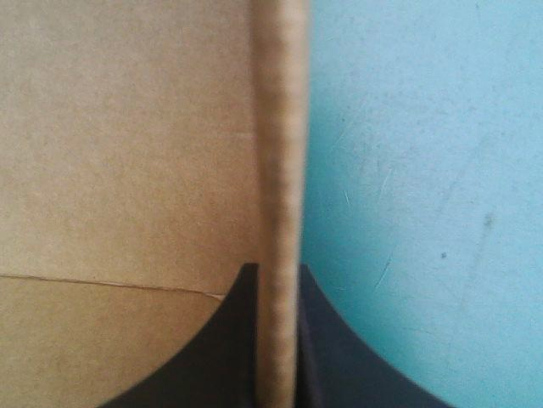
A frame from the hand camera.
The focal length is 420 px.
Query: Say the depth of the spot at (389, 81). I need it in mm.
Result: 303
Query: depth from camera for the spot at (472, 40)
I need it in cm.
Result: 29.2
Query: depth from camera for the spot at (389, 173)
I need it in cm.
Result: 30.1
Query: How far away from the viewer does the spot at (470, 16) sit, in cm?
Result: 29.2
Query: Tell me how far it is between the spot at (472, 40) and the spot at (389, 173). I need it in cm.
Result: 10.7
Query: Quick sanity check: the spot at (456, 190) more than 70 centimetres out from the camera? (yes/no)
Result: No
